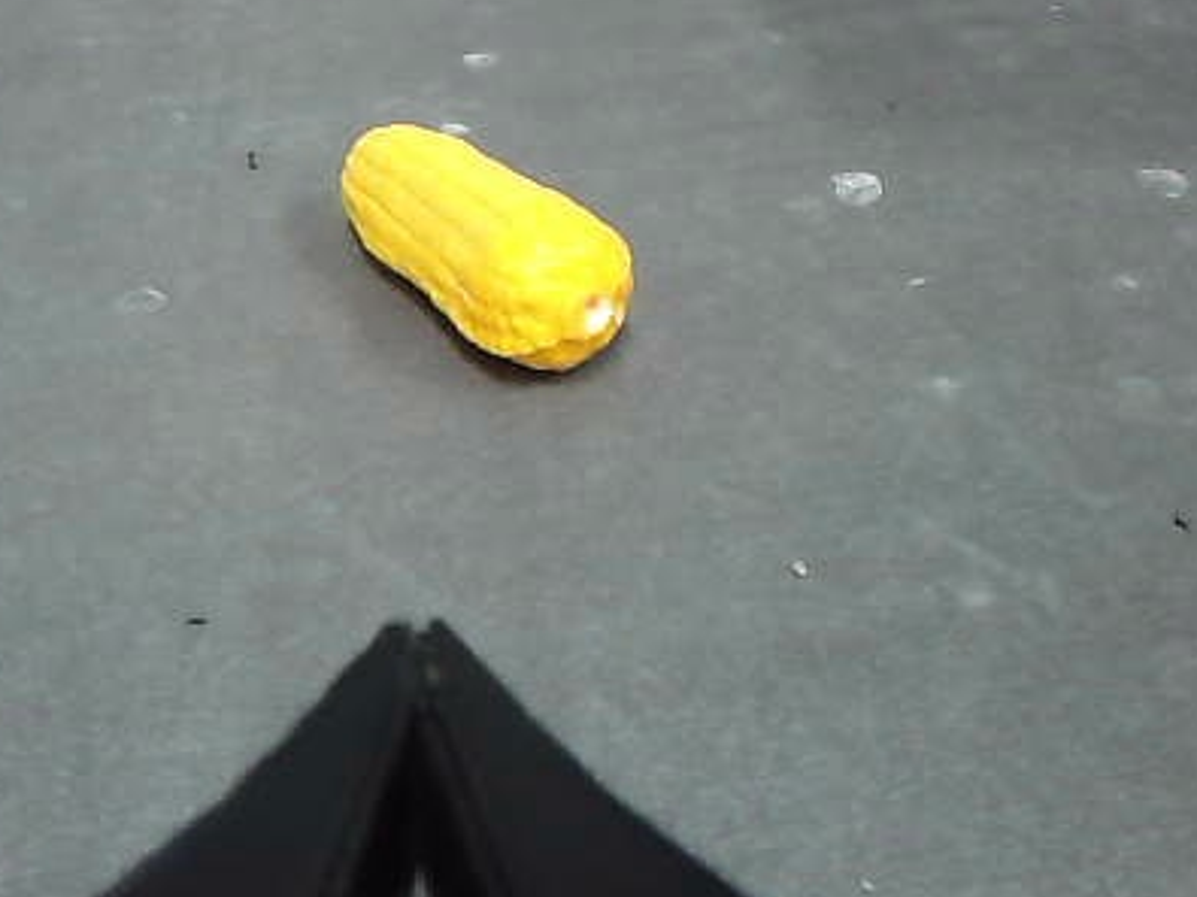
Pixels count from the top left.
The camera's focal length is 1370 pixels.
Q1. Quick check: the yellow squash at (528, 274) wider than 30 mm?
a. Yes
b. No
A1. a

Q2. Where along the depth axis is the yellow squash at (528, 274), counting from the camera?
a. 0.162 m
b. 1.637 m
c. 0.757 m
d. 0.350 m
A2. d

